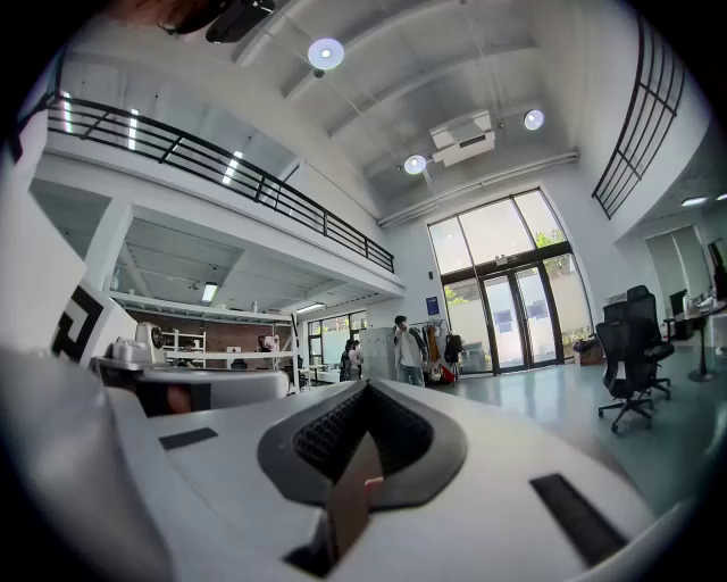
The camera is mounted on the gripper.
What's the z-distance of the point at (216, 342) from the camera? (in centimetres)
475 cm from the camera.
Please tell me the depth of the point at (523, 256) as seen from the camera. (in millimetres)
Roughly 3231 mm from the viewpoint.
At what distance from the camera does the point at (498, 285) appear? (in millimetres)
Somewhere near 3567 mm.
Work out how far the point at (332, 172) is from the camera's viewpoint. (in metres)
It's 3.53 m away.
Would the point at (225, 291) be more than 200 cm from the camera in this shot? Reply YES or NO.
YES
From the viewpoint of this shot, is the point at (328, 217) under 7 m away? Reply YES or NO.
YES
